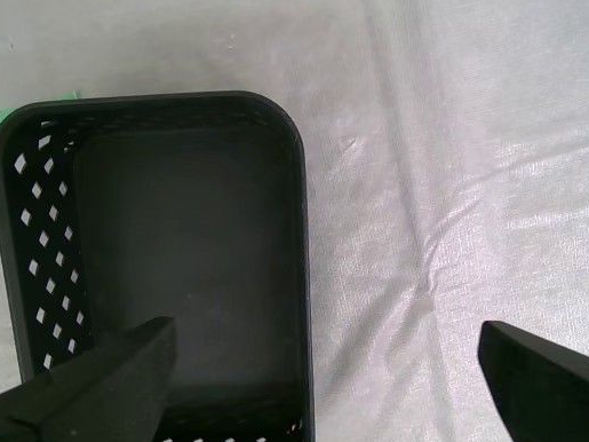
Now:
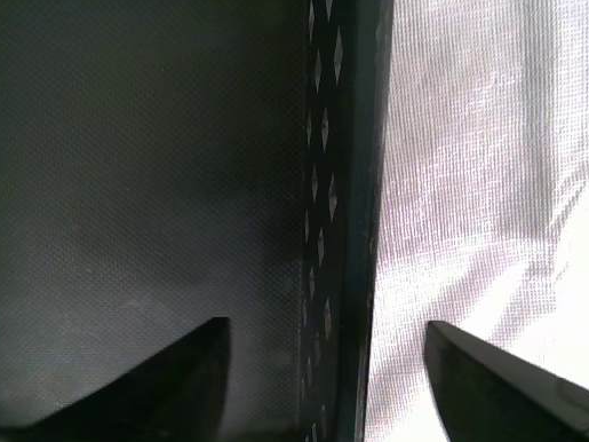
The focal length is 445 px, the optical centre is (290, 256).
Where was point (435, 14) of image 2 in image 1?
[352, 167]
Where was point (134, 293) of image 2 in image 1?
[211, 307]
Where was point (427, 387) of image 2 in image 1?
[369, 356]
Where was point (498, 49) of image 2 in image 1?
[385, 181]
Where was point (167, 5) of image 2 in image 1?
[227, 171]
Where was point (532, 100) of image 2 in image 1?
[406, 203]
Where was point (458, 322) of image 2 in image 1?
[382, 319]
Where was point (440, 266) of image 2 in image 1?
[369, 288]
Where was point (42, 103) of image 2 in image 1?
[169, 216]
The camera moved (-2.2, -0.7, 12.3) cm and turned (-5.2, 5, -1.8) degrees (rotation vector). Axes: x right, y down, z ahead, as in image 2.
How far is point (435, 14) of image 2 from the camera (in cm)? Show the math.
In image 1: (352, 167)
Lens distortion: small
Without the rotation = (352, 167) rotated by (5.2, -5, 1.8) degrees = (317, 126)
Shift in x = 317 - 435 = -118 px
Pixels from centre = 317 - 290 = 27 px
Depth = (focal length * move right - pixels from centre * move ahead) / shift = (445 * (-2.2) - 27 * 12.3) / (-118) = (-979 - 332.1) / (-118) = -1311.1 / (-118) = 11.1 cm
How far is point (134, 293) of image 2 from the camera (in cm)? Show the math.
In image 1: (211, 307)
Lens distortion: small
Without the rotation = (211, 307) rotated by (5.2, -5, 1.8) degrees = (170, 264)
Shift in x = 170 - 134 = 36 px
Pixels from centre = 170 - 290 = -120 px
Depth = (focal length * move right - pixels from centre * move ahead) / shift = (445 * (-2.2) - (-120) * 12.3) / 36 = (-979 - (-1476)) / 36 = 497 / 36 = 13.8 cm
